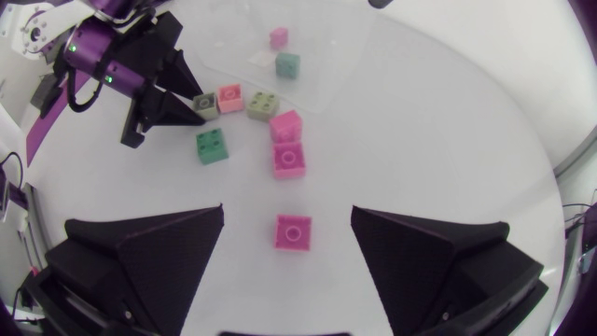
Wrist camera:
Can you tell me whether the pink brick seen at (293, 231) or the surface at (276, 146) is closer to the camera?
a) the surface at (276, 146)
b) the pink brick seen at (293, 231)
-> b
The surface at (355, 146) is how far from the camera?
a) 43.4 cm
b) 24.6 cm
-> b
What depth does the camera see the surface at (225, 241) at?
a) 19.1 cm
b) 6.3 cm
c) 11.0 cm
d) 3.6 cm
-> a
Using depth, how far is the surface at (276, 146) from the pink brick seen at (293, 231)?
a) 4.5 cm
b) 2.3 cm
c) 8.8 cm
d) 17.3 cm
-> c
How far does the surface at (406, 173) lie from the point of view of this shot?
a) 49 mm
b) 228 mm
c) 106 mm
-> b
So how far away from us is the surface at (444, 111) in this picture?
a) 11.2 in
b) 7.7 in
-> a
